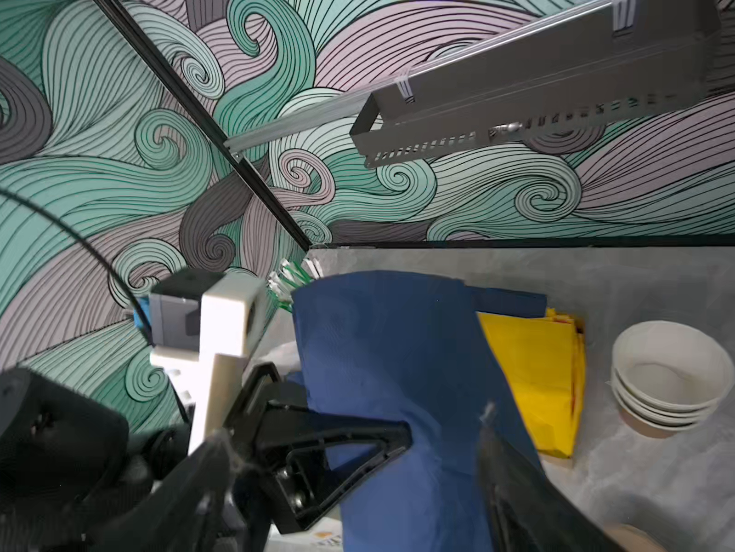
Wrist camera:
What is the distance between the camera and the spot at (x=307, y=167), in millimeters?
Around 811 mm.
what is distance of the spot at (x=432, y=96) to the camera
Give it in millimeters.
Around 509 mm.
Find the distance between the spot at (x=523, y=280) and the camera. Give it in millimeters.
Around 651 mm.
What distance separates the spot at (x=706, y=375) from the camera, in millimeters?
Around 321 mm.
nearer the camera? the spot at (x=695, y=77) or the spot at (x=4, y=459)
The spot at (x=4, y=459).
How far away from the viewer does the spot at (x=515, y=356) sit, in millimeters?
Around 526 mm.
